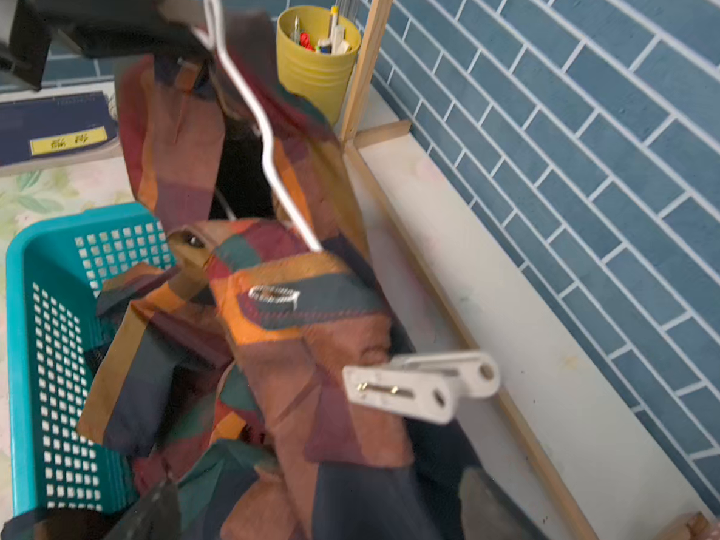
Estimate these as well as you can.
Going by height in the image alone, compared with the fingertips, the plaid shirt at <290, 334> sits higher.
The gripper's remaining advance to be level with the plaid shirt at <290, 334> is 7.5 cm.
